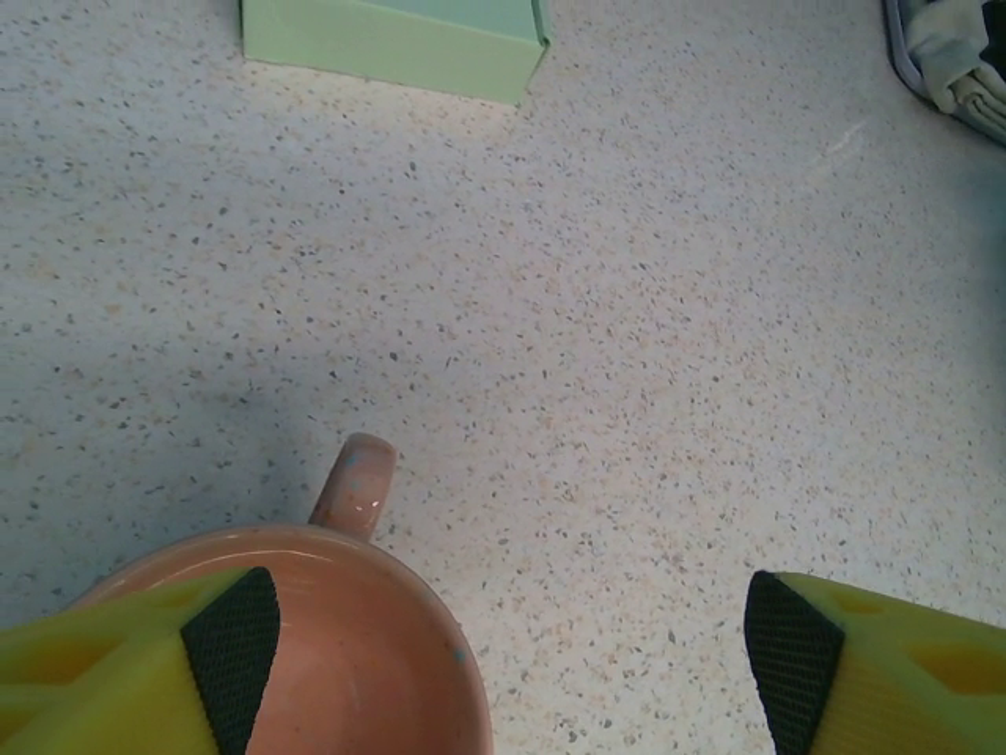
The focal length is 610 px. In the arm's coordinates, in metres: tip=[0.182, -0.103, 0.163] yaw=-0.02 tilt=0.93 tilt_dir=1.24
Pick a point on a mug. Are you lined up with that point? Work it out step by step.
Mug: at (374, 675)
Going straight down, the gripper lands at: (379, 615)
Error right in the image ≈ 0.005 m
Error up in the image ≈ -0.018 m
Image right, in the arm's axes = (cos(yaw), sin(yaw)) = (cos(-0.02), sin(-0.02)) = (1.000, -0.020)
Image up, in the arm's axes = (-sin(yaw), cos(yaw)) = (0.020, 1.000)
Move = error right · image right + error up · image up = 0.005 · (1.000, -0.020) + (-0.018) · (0.020, 1.000) = (0.005, -0.018) m
Goal = tip + move = (0.182, -0.103) + (0.005, -0.018) = (0.187, -0.121) m
Distance to move = √(0.005² + (-0.018)²) = 0.019 m
Lined up (within 0.02 m)? 0.019 < 0.02, so yes
